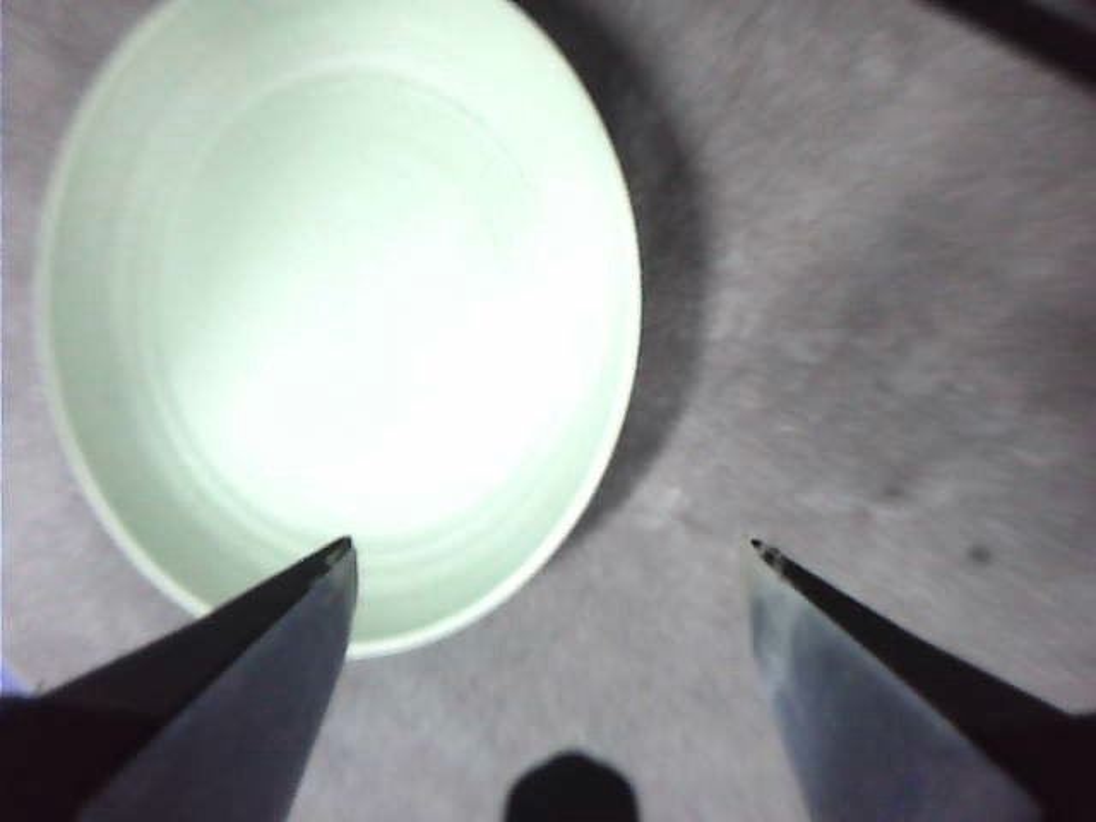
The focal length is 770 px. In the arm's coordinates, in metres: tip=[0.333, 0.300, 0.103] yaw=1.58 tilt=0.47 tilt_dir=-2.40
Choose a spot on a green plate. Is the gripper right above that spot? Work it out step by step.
Green plate: pixel (343, 293)
Where the gripper would land: (660, 494)
Gap right in the picture ~ -0.102 m
Gap up in the picture ~ 0.058 m
Picture right, in the arm's axes = (cos(yaw), sin(yaw)) = (cos(1.58), sin(1.58)) = (-0.009, 1.000)
Picture up, in the arm's axes = (-sin(yaw), cos(yaw)) = (-1.000, -0.009)
Move = gap right * picture right + gap up * picture up = -0.102 * (-0.009, 1.000) + 0.058 * (-1.000, -0.009) = (-0.057, -0.103) m
Goal = tip + move = (0.333, 0.300) + (-0.057, -0.103) = (0.276, 0.197) m
Length of the move = sqrt((-0.057)**2 + (-0.103)**2) = 0.118 m
Lined up (within 0.02 m)? 0.118 >= 0.02, so no
